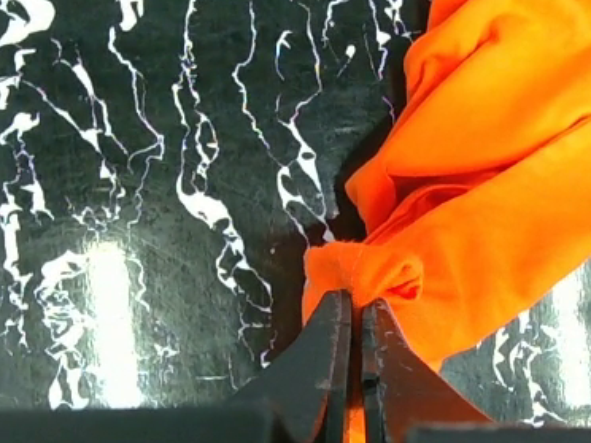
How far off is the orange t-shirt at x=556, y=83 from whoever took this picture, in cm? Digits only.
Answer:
31.2
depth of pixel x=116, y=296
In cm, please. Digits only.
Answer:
34.5
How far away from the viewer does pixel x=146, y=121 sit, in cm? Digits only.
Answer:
34.6
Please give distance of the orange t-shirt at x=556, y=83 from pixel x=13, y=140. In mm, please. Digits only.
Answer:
286
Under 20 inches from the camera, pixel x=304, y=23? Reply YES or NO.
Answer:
YES
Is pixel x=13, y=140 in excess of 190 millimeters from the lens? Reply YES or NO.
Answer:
YES
